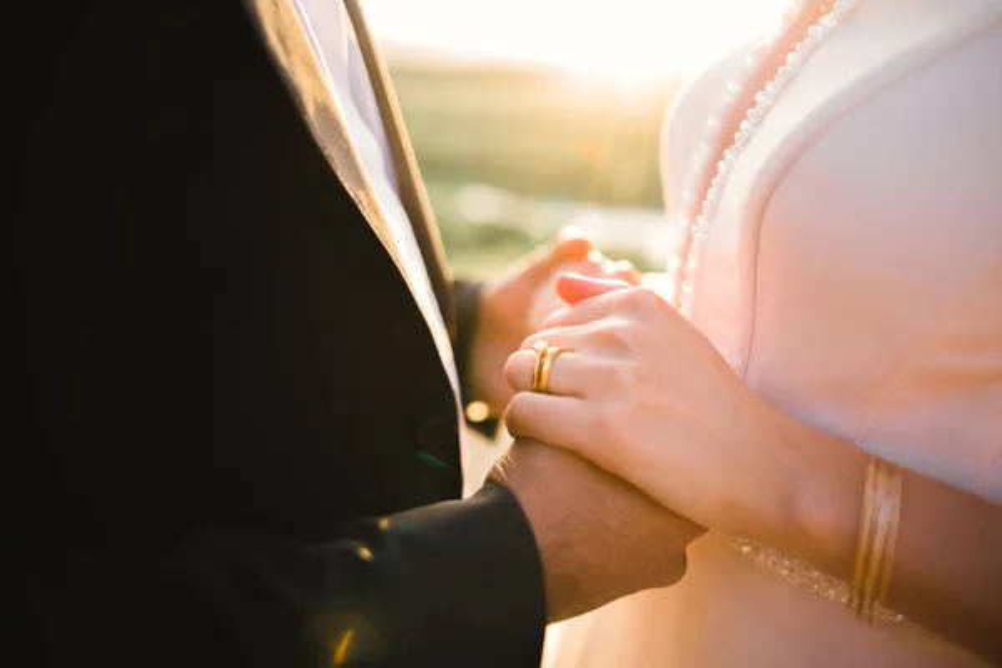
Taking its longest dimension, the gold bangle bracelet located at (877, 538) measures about 6.3 centimeters.
